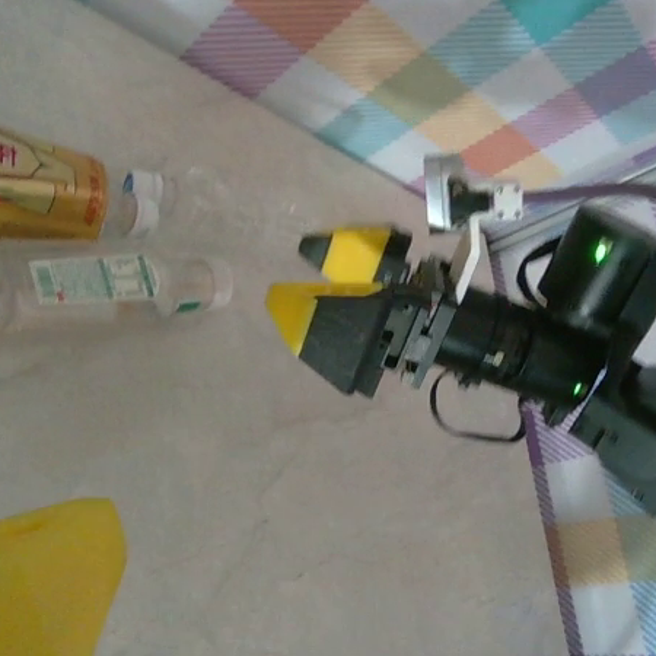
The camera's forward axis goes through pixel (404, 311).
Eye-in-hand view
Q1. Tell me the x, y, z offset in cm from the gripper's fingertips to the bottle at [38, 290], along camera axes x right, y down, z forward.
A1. (-20.5, -4.6, 22.5)

